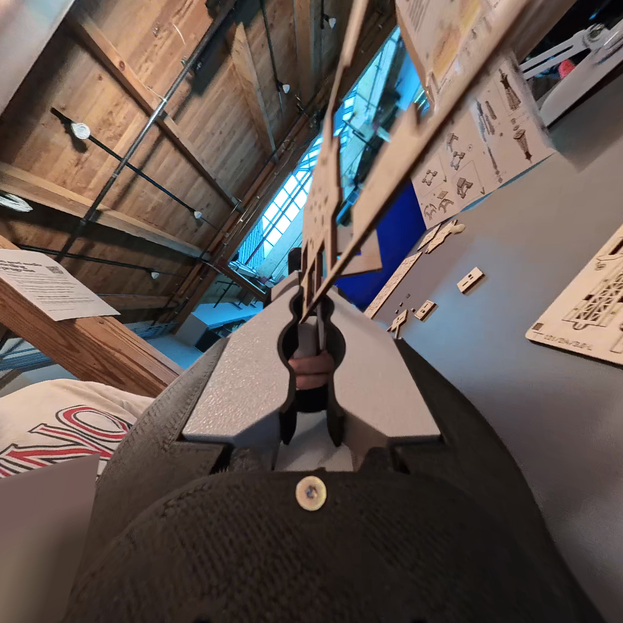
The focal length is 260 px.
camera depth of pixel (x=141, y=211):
3.57 m.
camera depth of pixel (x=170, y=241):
4.05 m.
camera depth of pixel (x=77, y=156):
2.49 m.
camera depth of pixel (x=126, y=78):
2.18 m.
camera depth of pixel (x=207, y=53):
2.46 m.
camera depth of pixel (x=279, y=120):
4.83 m.
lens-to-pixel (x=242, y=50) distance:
2.99 m.
